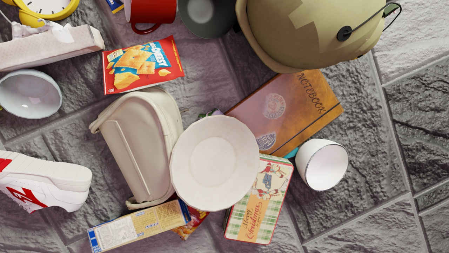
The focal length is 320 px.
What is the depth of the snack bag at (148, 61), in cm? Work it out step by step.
Edge pixels: (103, 76), (180, 58)
True span ≈ 15.0 cm
Apparent span = √((180 - 103)² + (76 - 58)²) = 79 px
Distance from the camera = focal length · true span / apparent span = 320 · 15.0 / 79 = 60.8 cm
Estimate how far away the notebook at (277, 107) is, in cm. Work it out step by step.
Edge pixels: (254, 135), (326, 81)
True span ≈ 20.3 cm
Apparent span = √((326 - 254)² + (135 - 81)²) = 90 px
Distance from the camera = focal length · true span / apparent span = 320 · 20.3 / 90 = 72.2 cm
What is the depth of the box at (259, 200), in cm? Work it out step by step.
Edge pixels: (271, 155), (243, 241)
True span ≈ 20.2 cm
Apparent span = √((271 - 243)² + (241 - 155)²) = 90 px
Distance from the camera = focal length · true span / apparent span = 320 · 20.2 / 90 = 71.8 cm
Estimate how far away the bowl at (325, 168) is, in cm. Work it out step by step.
Edge pixels: (294, 161), (348, 161)
True span ≈ 12.0 cm
Apparent span = 348 - 294 = 54 px
Distance from the camera = focal length · true span / apparent span = 320 · 12.0 / 54 = 71.1 cm
